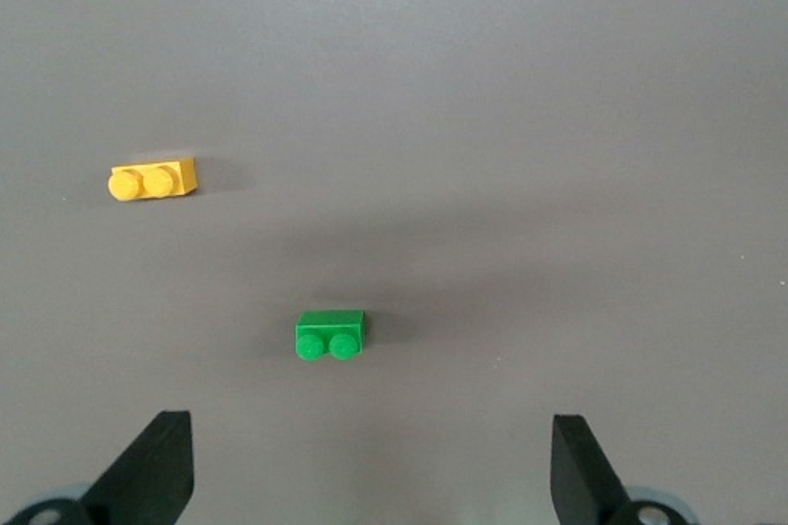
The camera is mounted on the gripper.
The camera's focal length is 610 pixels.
Vertical gripper aim correction toward the yellow block (wrist cam) - up
the green brick lateral offset from jaws - left by 6.5 cm
fingers to the yellow block forward along the gripper's axis - 37.7 cm
the yellow block lateral offset from jaws - left by 21.2 cm
the green brick approach-axis distance ahead of gripper - 40.4 cm
